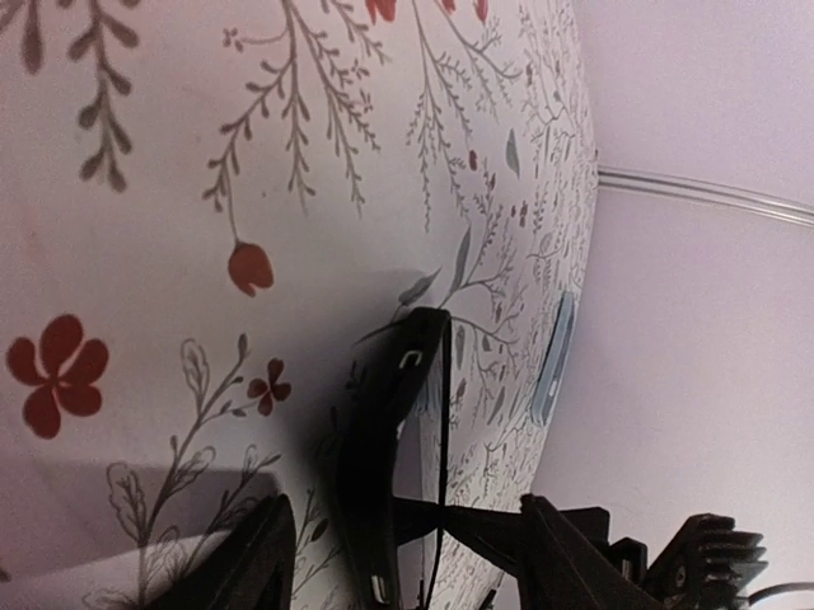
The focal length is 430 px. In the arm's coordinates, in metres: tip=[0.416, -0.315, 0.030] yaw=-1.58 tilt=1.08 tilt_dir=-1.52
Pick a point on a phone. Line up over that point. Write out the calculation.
Phone: at (405, 399)
Going straight down, the gripper lands at: (367, 502)
Offset right in the picture ≈ 0.022 m
Offset up in the picture ≈ 0.017 m
Picture right, in the arm's axes = (cos(yaw), sin(yaw)) = (cos(-1.58), sin(-1.58)) = (-0.009, -1.000)
Picture up, in the arm's axes = (-sin(yaw), cos(yaw)) = (1.000, -0.009)
Move = offset right × picture right + offset up × picture up = 0.022 × (-0.009, -1.000) + 0.017 × (1.000, -0.009) = (0.017, -0.022) m
Goal = tip + move = (0.416, -0.315) + (0.017, -0.022) = (0.433, -0.337) m
Length of the move = √(0.017² + (-0.022)²) = 0.028 m
Lined up before the move (within 0.02 m)? 0.028 ≥ 0.02, so no
